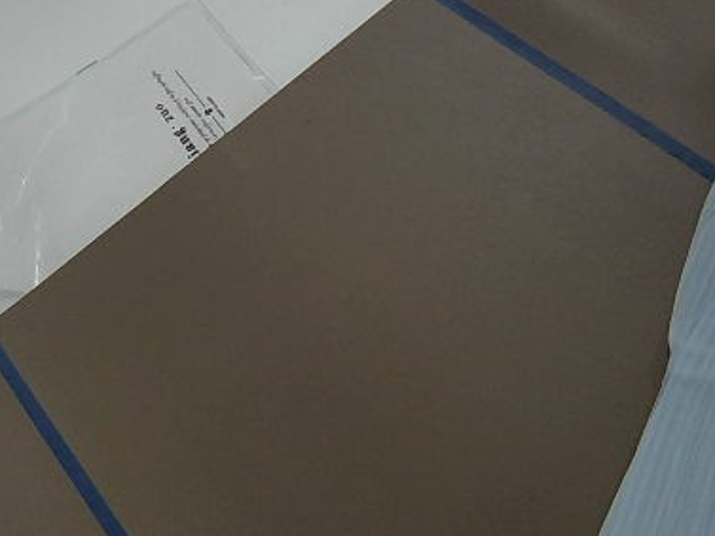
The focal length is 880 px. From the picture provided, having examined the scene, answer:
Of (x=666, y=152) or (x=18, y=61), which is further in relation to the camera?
(x=18, y=61)

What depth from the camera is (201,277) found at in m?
0.571

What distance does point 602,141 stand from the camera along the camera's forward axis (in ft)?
1.860

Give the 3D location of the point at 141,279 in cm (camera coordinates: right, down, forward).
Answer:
(-14.4, 0.7, 57.9)

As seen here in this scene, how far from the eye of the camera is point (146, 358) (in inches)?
21.59

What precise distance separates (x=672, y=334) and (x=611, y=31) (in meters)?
0.222

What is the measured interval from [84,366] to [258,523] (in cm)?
16.2

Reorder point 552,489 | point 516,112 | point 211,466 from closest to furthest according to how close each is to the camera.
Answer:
point 552,489, point 211,466, point 516,112

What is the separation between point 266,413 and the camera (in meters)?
0.514

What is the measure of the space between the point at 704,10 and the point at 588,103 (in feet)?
0.327

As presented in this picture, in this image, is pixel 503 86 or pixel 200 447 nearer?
pixel 200 447

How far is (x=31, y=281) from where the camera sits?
0.729 metres

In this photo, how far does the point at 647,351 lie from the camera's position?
1.617 ft

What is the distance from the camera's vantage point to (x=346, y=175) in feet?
1.936

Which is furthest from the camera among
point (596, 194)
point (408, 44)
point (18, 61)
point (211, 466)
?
point (18, 61)

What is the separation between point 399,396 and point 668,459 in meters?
0.144

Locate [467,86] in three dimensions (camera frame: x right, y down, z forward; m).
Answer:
(0.072, -0.120, 0.608)

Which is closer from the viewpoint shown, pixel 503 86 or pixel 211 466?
pixel 211 466

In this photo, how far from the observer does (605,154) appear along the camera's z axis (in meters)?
0.562

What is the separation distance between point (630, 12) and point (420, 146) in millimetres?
165

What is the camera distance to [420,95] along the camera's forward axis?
612mm

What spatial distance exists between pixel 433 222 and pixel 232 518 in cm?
21.9

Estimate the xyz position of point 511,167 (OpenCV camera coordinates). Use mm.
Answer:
(95, -62, 569)
